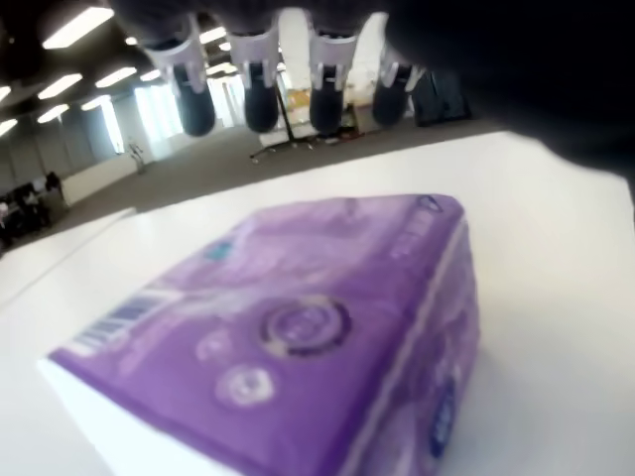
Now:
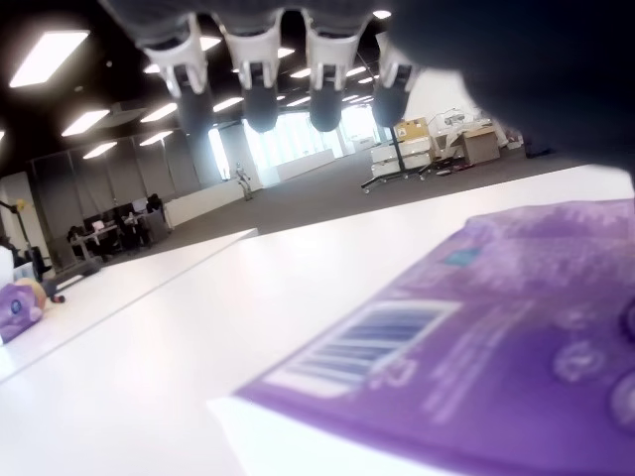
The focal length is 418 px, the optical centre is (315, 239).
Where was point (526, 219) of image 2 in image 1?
[283, 216]
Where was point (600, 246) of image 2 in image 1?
[322, 245]
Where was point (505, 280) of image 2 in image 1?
[229, 274]
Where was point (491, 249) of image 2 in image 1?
[241, 245]
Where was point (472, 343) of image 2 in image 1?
[165, 325]
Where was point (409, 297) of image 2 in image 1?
[162, 286]
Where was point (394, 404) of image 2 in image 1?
[109, 362]
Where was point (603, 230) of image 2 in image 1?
[341, 229]
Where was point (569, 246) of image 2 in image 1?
[296, 245]
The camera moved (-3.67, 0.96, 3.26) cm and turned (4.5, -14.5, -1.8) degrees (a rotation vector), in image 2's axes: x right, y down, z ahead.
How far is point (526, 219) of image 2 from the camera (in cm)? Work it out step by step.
Same point in image 1: (283, 216)
Lens distortion: too large to triangulate
Depth: about 11.1 cm
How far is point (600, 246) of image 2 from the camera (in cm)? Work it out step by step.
Same point in image 1: (322, 245)
Lens distortion: too large to triangulate
Depth: about 7.9 cm
